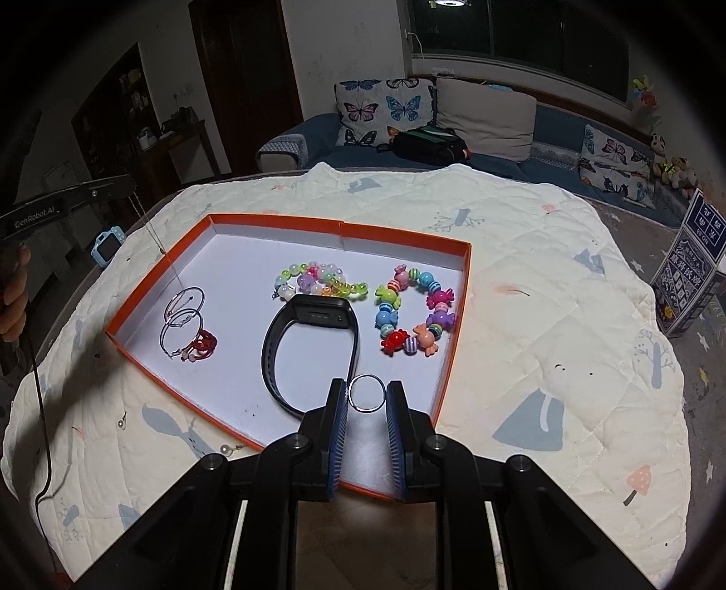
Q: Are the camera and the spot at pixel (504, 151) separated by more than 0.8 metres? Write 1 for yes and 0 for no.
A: 1
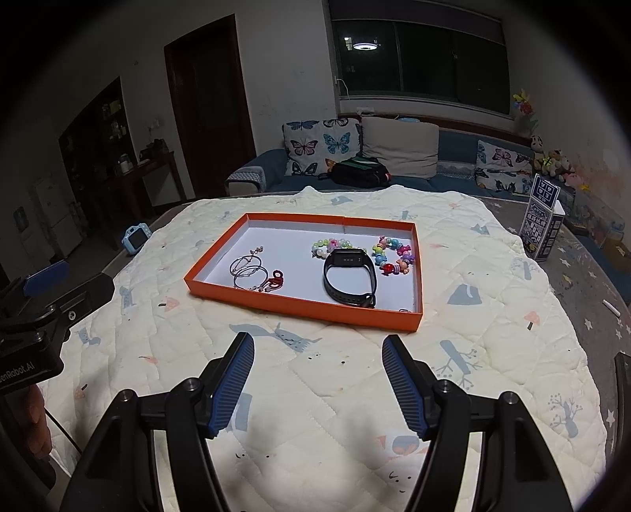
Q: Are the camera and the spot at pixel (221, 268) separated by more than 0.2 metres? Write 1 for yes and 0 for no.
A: 1
